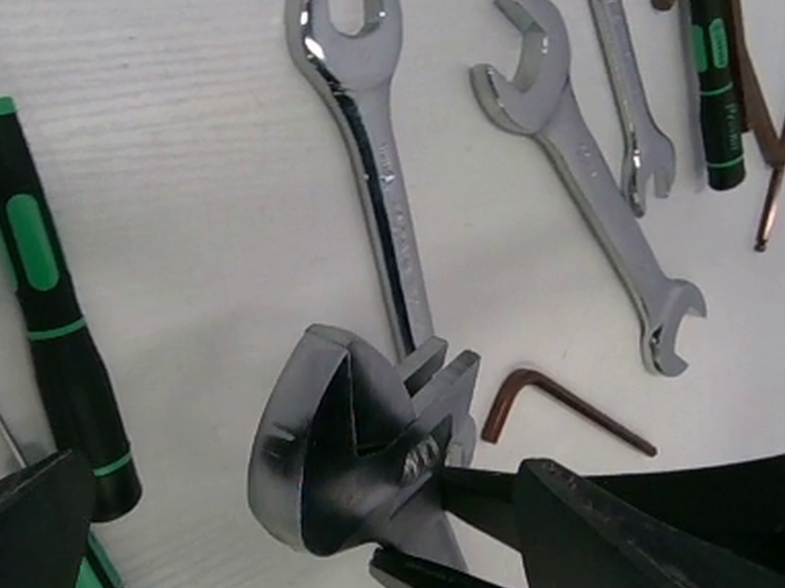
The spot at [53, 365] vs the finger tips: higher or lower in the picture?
The spot at [53, 365] is higher in the picture.
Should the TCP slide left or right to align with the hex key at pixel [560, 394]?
My answer: right.
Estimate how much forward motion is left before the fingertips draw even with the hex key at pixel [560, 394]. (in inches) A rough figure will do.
The hex key at pixel [560, 394] is 5 in ahead.
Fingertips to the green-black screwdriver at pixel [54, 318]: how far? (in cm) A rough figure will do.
7 cm from the fingertips.
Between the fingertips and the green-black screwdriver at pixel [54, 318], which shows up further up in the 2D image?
The green-black screwdriver at pixel [54, 318] is further up in the 2D image.
